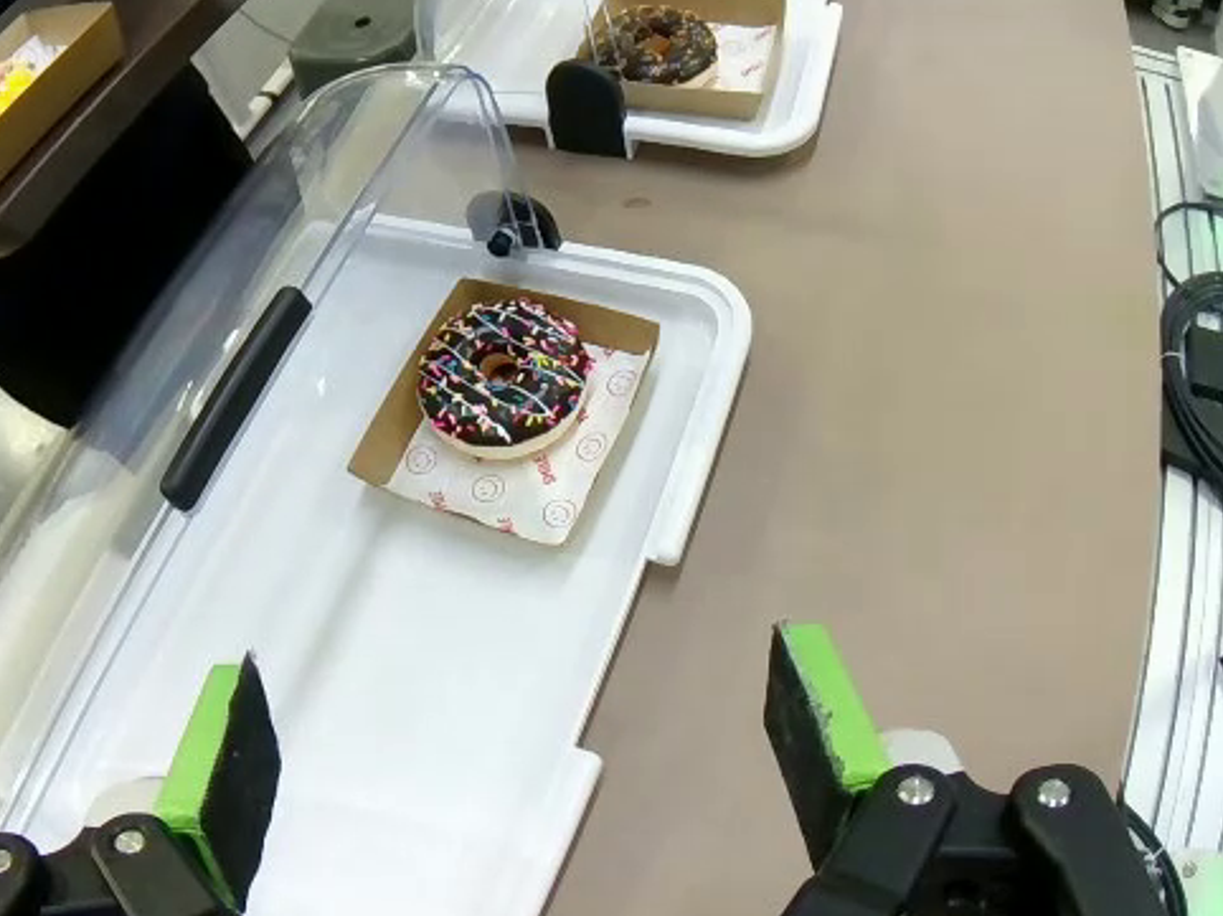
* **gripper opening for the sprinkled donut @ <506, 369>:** 9.4cm
